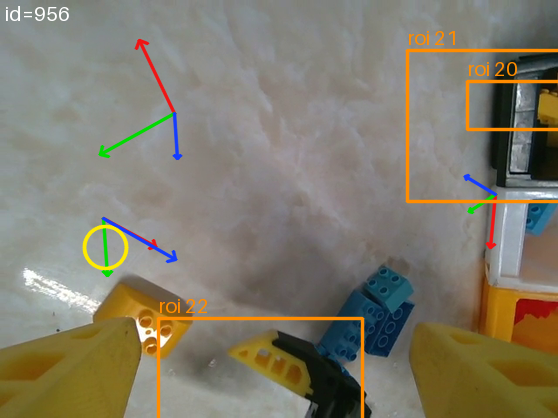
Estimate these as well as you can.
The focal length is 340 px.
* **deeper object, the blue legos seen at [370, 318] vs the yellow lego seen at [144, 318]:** The blue legos.
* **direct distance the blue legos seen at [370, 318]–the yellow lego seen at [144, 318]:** 211 mm.
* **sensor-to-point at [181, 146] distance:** 231 mm.
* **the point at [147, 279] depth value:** 246 mm.
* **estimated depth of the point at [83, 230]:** 218 mm.
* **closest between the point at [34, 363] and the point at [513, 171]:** The point at [34, 363].
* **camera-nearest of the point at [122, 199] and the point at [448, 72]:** The point at [122, 199].
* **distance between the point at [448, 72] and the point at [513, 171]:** 120 mm.
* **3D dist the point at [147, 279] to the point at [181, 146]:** 98 mm.
